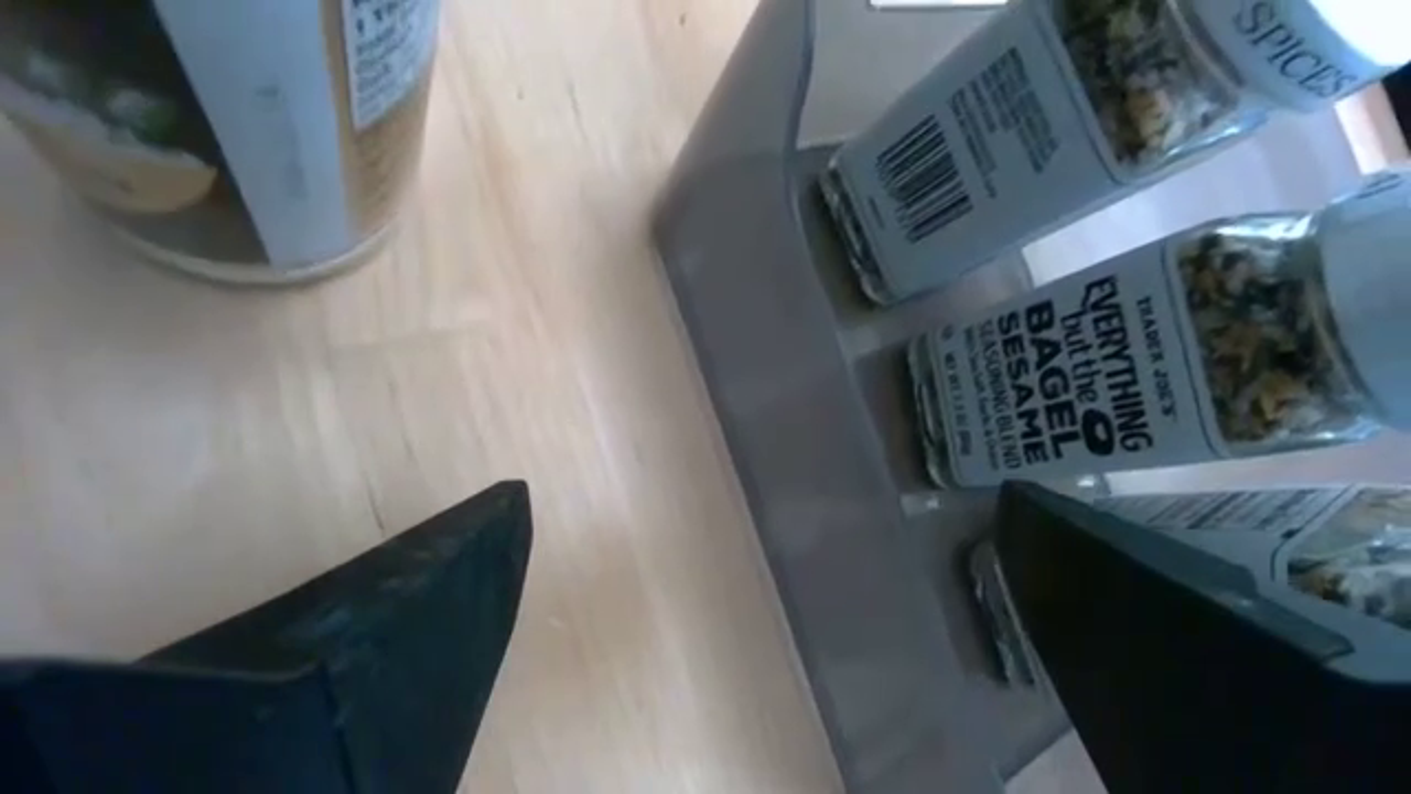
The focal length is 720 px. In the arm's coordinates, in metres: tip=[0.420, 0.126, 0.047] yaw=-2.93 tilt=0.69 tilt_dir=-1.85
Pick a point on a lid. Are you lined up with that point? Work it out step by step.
Lid: pixel (1306, 47)
Where the gripper would land, going straight down: (658, 535)
Error right in the image ≈ 0.064 m
Error up in the image ≈ 0.066 m
Image right, in the arm's axes = (cos(yaw), sin(yaw)) = (cos(-2.93), sin(-2.93)) = (-0.978, -0.210)
Image up, in the arm's axes = (-sin(yaw), cos(yaw)) = (0.210, -0.978)
Move = error right × image right + error up × image up = 0.064 × (-0.978, -0.210) + 0.066 × (0.210, -0.978) = (-0.049, -0.078) m
New position = tip + move = (0.420, 0.126) + (-0.049, -0.078) = (0.371, 0.048) m
Length of the move = √((-0.049)² + (-0.078)²) = 0.092 m
Lined up (within 0.02 m)? 0.092 ≥ 0.02, so no
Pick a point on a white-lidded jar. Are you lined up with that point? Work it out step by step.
White-lidded jar: pixel (1207, 351)
Where the gripper would land, going straight down: (658, 535)
Error right in the image ≈ 0.075 m
Error up in the image ≈ 0.030 m
Image right, in the arm's axes = (cos(yaw), sin(yaw)) = (cos(-2.93), sin(-2.93)) = (-0.978, -0.210)
Image up, in the arm's axes = (-sin(yaw), cos(yaw)) = (0.210, -0.978)
Move = error right × image right + error up × image up = 0.075 × (-0.978, -0.210) + 0.030 × (0.210, -0.978) = (-0.067, -0.045) m
New position = tip + move = (0.420, 0.126) + (-0.067, -0.045) = (0.353, 0.081) m
Length of the move = √((-0.067)² + (-0.045)²) = 0.081 m
Lined up (within 0.02 m)? 0.081 ≥ 0.02, so no
